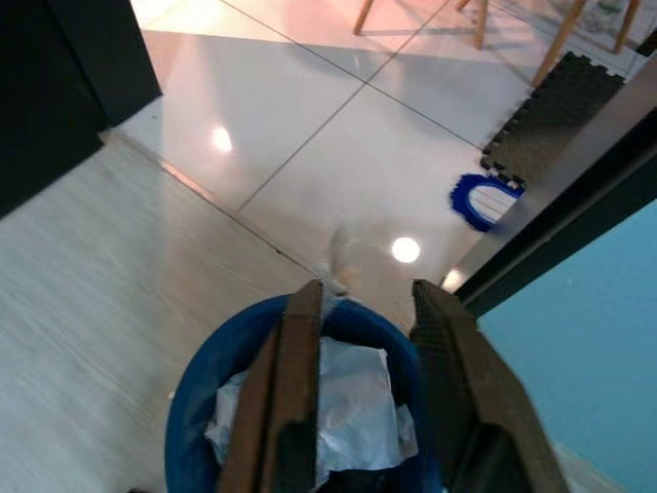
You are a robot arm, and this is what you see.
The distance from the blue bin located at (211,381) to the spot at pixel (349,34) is 103.2 cm.
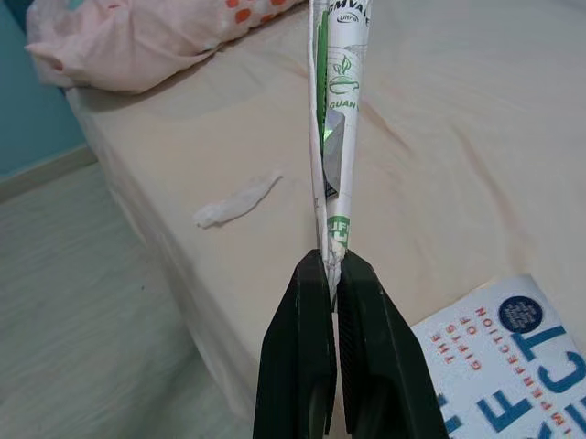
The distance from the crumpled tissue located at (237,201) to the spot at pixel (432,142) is 28.1 cm.
